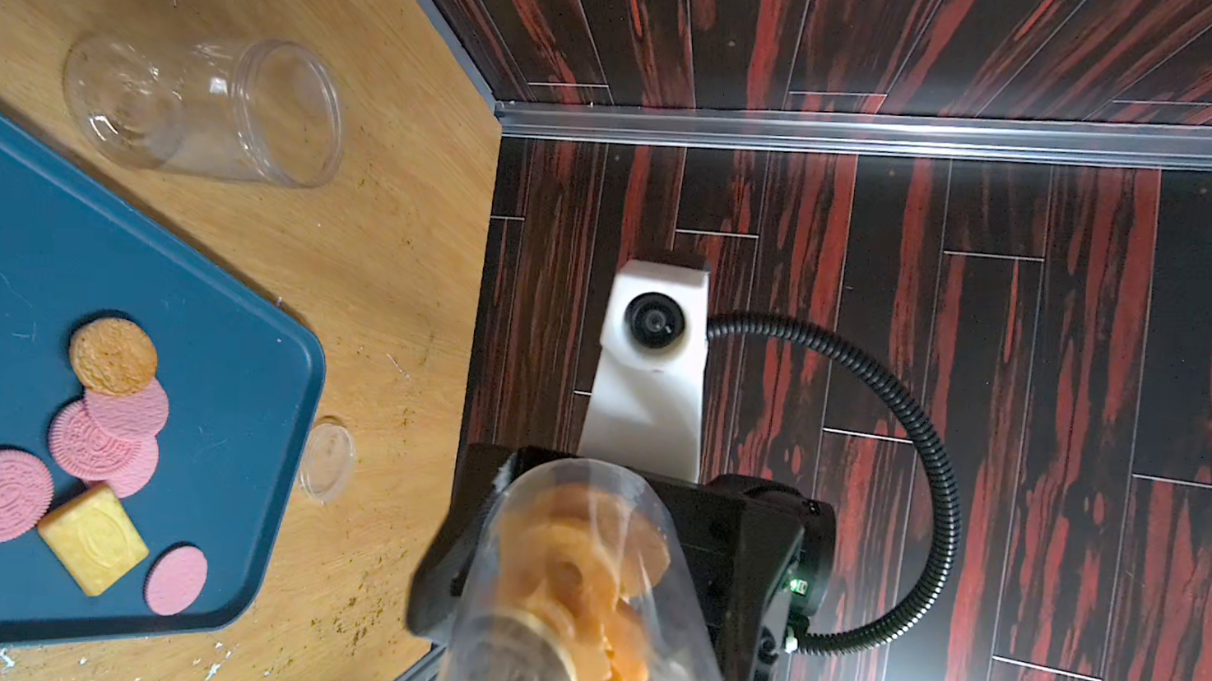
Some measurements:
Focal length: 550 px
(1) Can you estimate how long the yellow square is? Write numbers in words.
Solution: Five centimetres.
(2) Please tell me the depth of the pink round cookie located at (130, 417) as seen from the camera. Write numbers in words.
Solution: Thirty-two centimetres.
